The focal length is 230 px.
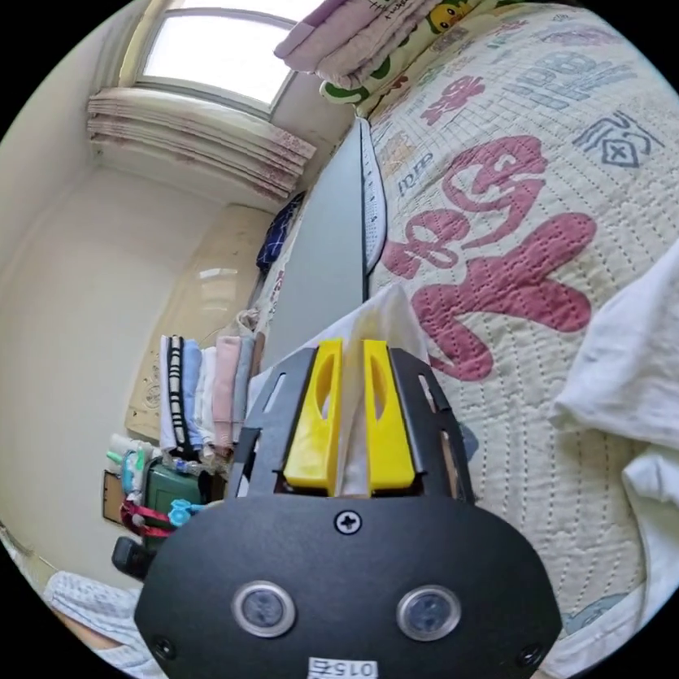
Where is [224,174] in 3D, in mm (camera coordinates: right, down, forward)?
(-1106, -1563, 1719)

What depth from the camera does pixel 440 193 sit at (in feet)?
0.762

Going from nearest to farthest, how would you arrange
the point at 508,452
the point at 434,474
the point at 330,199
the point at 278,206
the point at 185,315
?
the point at 434,474 → the point at 508,452 → the point at 330,199 → the point at 185,315 → the point at 278,206

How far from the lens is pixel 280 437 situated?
7.0 centimetres

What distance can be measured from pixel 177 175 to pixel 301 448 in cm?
294.1

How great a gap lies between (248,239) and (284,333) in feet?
6.234

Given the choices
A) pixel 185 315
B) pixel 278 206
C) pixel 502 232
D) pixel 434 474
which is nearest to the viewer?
pixel 434 474

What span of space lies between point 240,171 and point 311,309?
2.127 metres

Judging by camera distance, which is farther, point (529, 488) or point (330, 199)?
point (330, 199)

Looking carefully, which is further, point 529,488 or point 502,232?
point 502,232

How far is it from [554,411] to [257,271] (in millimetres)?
2148

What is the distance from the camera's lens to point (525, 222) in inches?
5.00

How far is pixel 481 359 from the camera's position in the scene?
0.153 meters

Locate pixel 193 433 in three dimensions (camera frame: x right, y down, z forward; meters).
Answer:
(-0.489, 0.308, 0.644)

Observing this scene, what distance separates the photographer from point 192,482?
0.979 m

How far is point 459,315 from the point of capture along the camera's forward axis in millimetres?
180

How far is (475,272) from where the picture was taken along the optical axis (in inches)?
6.70

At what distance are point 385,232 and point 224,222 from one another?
7.732 feet

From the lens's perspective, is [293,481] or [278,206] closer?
[293,481]

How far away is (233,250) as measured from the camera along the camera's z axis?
6.369 ft

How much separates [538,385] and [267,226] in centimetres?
254.1

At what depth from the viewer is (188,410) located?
26.58 inches

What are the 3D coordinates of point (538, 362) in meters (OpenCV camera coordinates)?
(0.124, 0.013, 0.111)
